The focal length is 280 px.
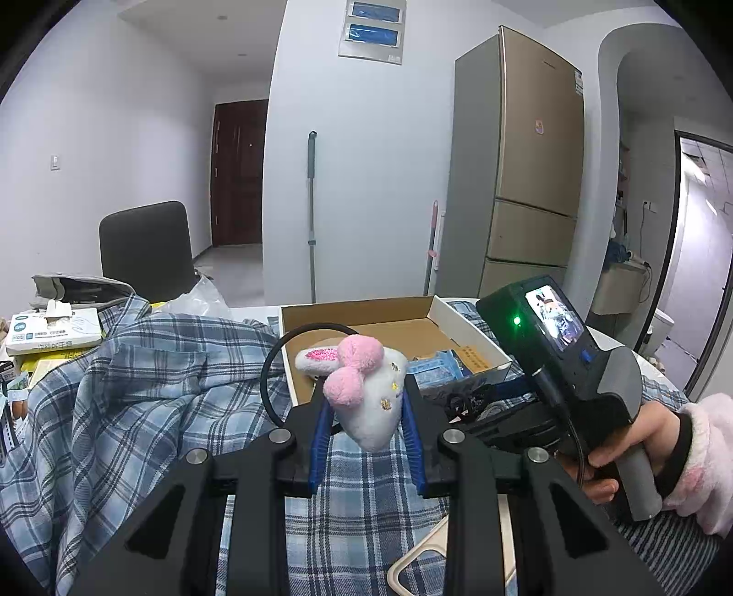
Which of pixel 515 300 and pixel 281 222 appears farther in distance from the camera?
pixel 281 222

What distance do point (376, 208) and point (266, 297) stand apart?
0.748 meters

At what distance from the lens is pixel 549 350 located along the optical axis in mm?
134

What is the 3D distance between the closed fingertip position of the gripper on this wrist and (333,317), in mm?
271

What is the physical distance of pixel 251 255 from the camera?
3387 millimetres

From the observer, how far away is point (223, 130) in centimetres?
298.1

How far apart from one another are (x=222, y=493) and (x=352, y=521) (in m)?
0.142

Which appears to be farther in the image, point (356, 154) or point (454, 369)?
point (356, 154)

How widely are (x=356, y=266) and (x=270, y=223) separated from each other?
0.499m

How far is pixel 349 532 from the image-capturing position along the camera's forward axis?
5.94 inches

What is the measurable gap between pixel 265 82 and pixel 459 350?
4.303 m

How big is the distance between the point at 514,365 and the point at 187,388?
410mm

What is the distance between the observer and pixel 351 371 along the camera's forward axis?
0.366 feet

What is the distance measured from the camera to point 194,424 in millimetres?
215

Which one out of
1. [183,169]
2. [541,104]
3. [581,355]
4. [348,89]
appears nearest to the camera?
[581,355]

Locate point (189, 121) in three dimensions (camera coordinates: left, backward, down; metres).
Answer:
(2.042, -2.224, -2.170)

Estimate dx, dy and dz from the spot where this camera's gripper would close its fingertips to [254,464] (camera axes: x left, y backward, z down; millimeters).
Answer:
(30, 68, 7)

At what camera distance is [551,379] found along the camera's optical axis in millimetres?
134

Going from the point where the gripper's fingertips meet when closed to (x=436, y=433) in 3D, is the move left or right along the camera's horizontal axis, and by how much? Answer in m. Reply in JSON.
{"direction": "right", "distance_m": 0.022}

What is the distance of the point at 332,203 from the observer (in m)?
1.319

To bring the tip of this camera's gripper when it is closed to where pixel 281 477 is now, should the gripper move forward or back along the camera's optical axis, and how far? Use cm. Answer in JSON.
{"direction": "back", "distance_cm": 6.6}

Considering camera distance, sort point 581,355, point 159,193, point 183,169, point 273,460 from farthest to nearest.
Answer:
point 183,169 > point 159,193 > point 581,355 > point 273,460

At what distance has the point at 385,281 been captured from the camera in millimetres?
1547

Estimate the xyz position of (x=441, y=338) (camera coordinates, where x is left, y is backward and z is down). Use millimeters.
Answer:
(-111, -404, 42)

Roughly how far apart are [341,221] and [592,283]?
5.085 feet

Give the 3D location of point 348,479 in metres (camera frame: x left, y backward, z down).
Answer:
(0.014, -0.196, 0.136)

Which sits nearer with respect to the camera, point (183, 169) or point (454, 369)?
point (454, 369)
